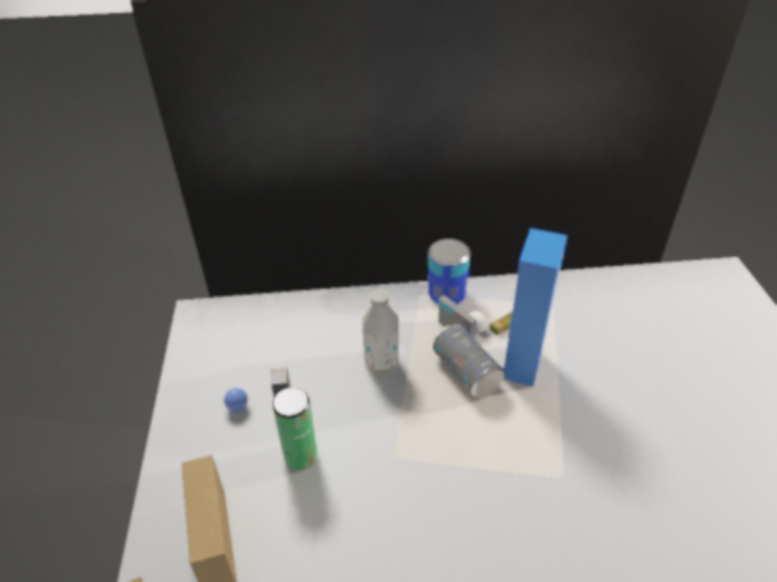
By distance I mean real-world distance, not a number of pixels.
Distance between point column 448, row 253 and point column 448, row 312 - 4.3 inches
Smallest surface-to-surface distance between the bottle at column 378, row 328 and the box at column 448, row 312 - 4.4 inches
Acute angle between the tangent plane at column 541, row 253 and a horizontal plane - 0 deg
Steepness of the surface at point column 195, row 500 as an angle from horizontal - 0 deg
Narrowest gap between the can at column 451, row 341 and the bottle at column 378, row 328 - 2.2 inches
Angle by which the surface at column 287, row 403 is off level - 0 deg
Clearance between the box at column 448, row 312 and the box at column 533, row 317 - 2.6 inches
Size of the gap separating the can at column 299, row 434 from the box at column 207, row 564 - 3.7 inches
